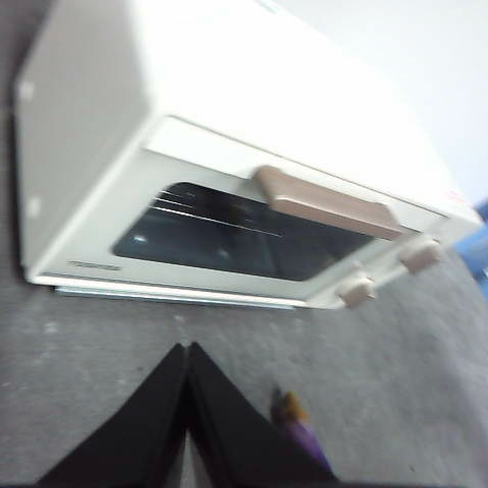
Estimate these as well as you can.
How far to the left or right of where the gripper is pointing is the eggplant? No need to be exact. Tell me briefly.
=> From here, 98 millimetres right.
which direction should the robot hand go, and how much, to face the oven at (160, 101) straight on
No need to be exact. Answer in a sentence.
=> The offset is 14 millimetres left and 58 millimetres up.
Which vertical adjustment, up or down in the camera picture, aims the jaws straight at the eggplant? Answer in a sentence.
=> It's down.
The oven — how far ahead of the fingertips along the approach axis? No need to be exact. Tell me briefly.
=> Estimated 126 millimetres.
